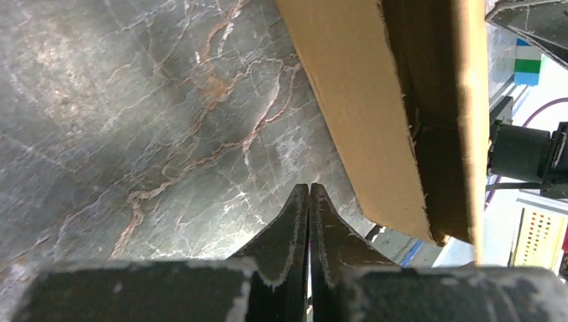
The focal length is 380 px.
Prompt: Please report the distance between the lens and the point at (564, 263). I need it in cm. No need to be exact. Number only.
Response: 119

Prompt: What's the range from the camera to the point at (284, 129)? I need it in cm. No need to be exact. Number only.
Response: 17

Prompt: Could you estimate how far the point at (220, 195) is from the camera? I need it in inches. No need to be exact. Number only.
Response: 6

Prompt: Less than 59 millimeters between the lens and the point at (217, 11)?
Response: No.

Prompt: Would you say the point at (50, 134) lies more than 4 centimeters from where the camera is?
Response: Yes.

